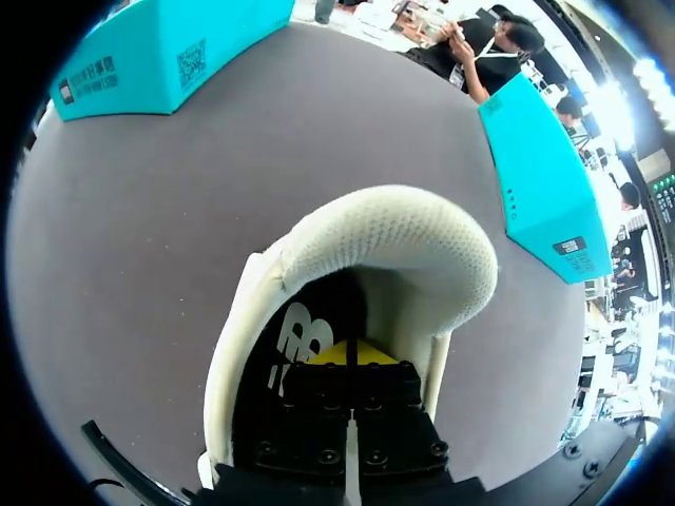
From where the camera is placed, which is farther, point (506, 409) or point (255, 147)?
point (506, 409)

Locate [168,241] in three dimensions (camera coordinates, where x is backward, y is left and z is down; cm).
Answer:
(-11.4, 12.7, -1.2)

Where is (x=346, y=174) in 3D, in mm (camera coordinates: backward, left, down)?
(-173, 5, -70)

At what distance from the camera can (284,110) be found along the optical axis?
167 mm

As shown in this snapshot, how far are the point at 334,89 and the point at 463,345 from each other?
11.84 inches

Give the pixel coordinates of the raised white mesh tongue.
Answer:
(401, 237)

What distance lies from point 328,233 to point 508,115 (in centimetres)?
39.8

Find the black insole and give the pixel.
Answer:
(301,348)

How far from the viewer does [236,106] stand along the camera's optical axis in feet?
0.495

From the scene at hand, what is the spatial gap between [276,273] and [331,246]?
0.067 ft

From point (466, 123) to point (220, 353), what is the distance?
41.1 cm

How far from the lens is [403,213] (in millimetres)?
66

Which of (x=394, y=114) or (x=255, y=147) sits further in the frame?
(x=394, y=114)

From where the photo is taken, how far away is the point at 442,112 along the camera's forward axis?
26.1 cm

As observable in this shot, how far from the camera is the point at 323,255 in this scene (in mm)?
70

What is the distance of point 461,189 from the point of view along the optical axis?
8.89 inches

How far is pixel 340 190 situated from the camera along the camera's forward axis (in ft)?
0.551

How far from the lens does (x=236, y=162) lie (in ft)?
0.468

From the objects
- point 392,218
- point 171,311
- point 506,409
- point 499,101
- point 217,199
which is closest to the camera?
point 392,218
